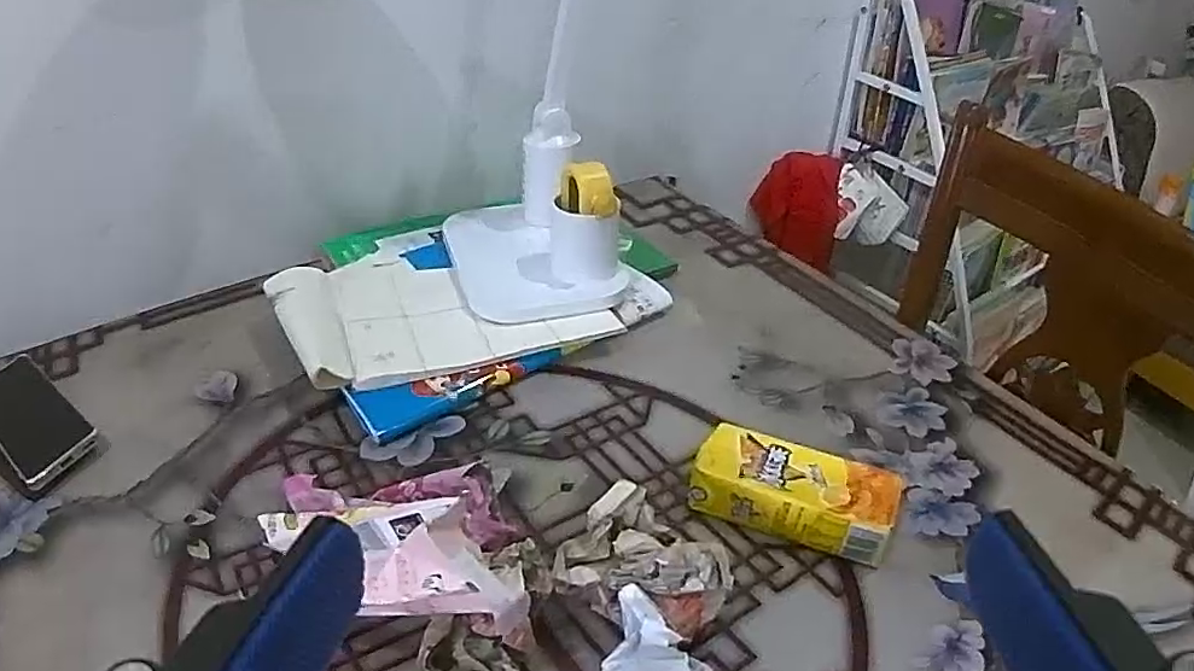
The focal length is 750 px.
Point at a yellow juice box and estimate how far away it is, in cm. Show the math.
Location: (809, 497)
Edges: (695, 460), (893, 523)
Span in the image = √((893 - 695)² + (523 - 460)²) = 208 px
Real span ≈ 13.2 cm
Depth = focal length · real span / span in the image = 750 · 13.2 / 208 = 47.6 cm
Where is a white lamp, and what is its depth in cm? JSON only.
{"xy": [501, 246], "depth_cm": 67.4}
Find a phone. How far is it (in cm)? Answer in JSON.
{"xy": [31, 404], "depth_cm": 42.8}
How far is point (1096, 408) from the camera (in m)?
0.61
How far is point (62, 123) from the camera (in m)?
0.47
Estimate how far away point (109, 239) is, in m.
0.54
